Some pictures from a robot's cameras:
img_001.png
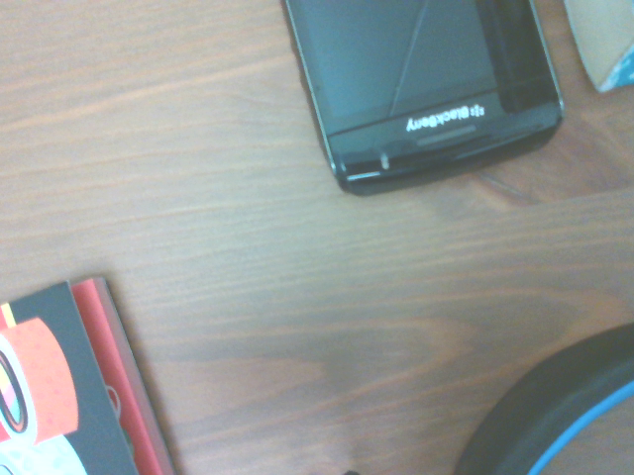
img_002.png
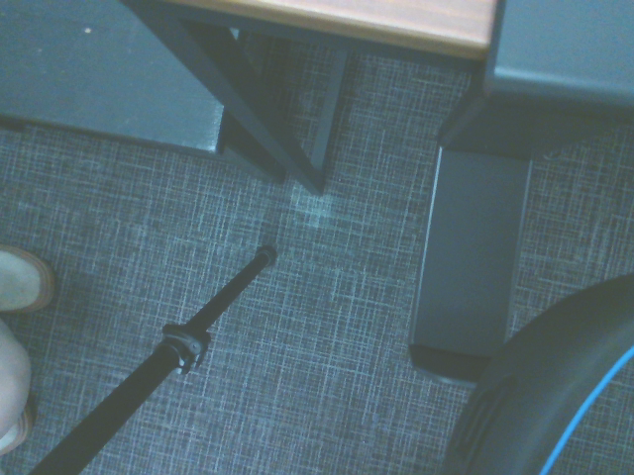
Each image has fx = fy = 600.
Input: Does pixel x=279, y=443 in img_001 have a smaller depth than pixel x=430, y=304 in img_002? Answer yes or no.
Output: yes
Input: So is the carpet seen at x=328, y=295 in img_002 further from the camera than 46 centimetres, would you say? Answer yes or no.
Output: yes
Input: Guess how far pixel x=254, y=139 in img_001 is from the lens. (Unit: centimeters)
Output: roughly 17.8 centimetres
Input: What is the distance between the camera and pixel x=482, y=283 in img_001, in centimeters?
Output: roughly 17.7 centimetres
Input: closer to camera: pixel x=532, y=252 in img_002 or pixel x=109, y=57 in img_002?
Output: pixel x=109, y=57 in img_002
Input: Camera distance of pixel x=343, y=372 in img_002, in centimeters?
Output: roughly 87.0 centimetres
